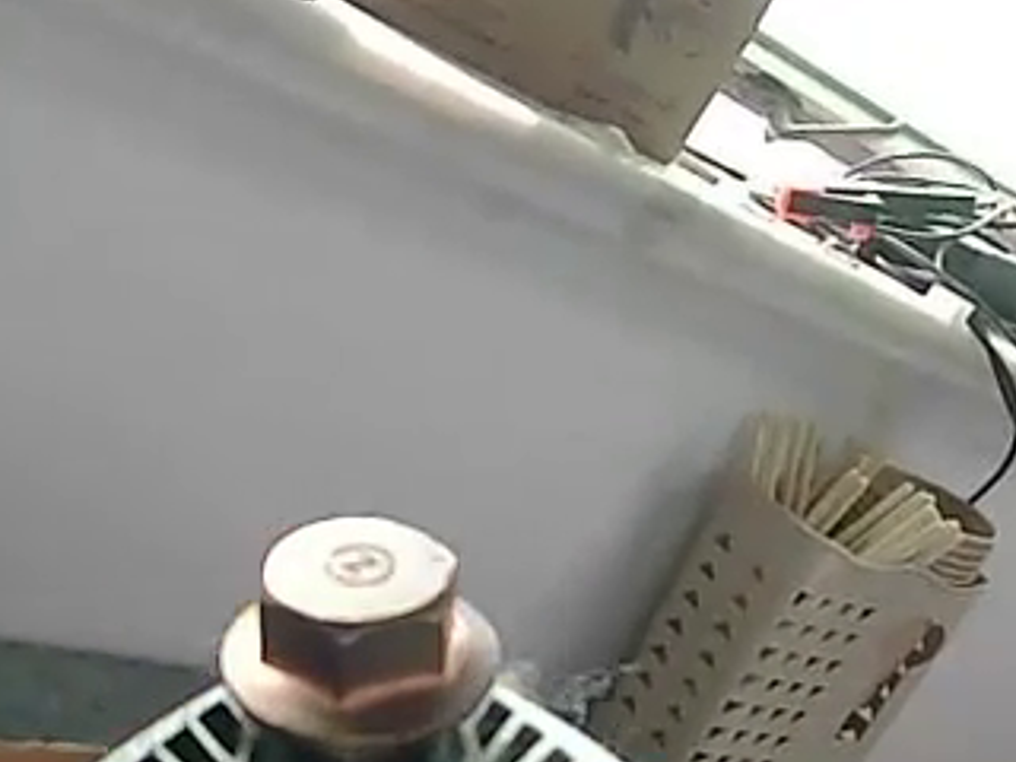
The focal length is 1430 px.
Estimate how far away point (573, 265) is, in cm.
59.7
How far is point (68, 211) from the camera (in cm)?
48.5
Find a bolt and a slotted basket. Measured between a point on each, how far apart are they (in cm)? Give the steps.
Bolt: pixel (360, 585), depth ≈ 11.8 cm
Slotted basket: pixel (782, 655), depth ≈ 68.2 cm
Gap in the image plane ≈ 19.6 cm
Depth gap = 68.2 - 11.8 = 56.4 cm
Distance = sqrt(gap in the image plane^2 + depth gap^2) = sqrt(19.6^2 + 56.4^2) = 59.7 cm
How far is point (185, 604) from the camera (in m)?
0.593
